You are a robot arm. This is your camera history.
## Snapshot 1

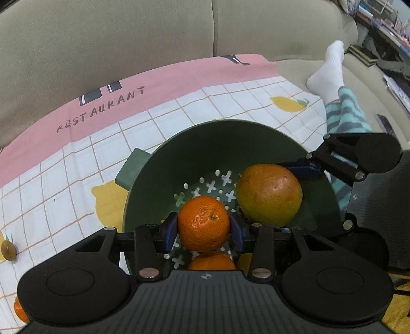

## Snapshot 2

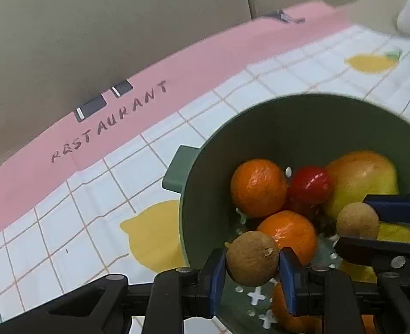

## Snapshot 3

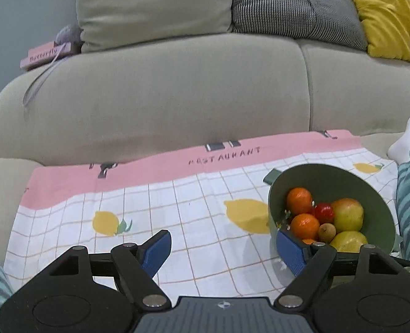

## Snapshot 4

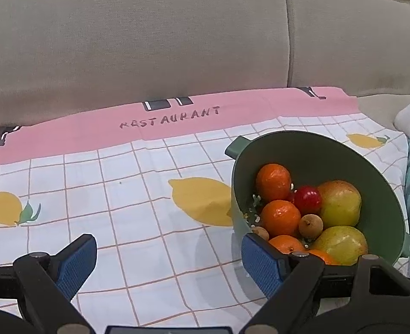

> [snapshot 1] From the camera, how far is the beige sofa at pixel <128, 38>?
Along the camera's viewing axis, the beige sofa at pixel <128, 38> is 271 mm out.
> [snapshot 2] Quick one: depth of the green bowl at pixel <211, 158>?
The depth of the green bowl at pixel <211, 158> is 213 mm.
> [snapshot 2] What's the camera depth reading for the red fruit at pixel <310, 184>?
The red fruit at pixel <310, 184> sits 214 mm from the camera.
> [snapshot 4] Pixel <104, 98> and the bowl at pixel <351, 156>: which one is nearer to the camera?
When pixel <104, 98> and the bowl at pixel <351, 156> are compared by distance to the camera, the closer is the bowl at pixel <351, 156>.
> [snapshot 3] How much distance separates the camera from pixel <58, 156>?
The distance from the camera to pixel <58, 156> is 518 mm.
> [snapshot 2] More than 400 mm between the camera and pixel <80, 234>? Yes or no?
No
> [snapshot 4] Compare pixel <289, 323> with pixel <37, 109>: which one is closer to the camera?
Between pixel <289, 323> and pixel <37, 109>, the one closer to the camera is pixel <289, 323>.
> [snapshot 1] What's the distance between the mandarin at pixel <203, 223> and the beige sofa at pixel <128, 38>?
distance from the mandarin at pixel <203, 223> to the beige sofa at pixel <128, 38> is roughly 348 mm
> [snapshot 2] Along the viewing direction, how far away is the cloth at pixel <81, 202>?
The cloth at pixel <81, 202> is at a depth of 299 mm.
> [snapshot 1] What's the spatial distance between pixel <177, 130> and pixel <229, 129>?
The segment joining pixel <177, 130> and pixel <229, 129> has a length of 102 mm.
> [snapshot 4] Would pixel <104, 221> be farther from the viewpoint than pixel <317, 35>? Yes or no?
No
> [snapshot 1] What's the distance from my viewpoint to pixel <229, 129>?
By my estimate, pixel <229, 129> is 179 mm from the camera.
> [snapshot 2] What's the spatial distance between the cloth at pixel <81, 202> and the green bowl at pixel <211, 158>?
Going straight from the cloth at pixel <81, 202> to the green bowl at pixel <211, 158> covers 158 mm.
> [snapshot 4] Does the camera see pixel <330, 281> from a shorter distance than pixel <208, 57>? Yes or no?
Yes
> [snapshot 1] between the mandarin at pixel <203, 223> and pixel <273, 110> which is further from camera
Checking the mandarin at pixel <203, 223> against pixel <273, 110>, the farther from the camera turns out to be pixel <273, 110>.
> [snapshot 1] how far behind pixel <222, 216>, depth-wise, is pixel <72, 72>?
The distance from the camera to pixel <72, 72> exceeds that to pixel <222, 216> by 113 mm.
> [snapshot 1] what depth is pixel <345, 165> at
Seen from the camera, pixel <345, 165> lies at a depth of 125 mm.
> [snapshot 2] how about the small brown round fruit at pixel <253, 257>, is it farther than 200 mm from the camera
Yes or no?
No
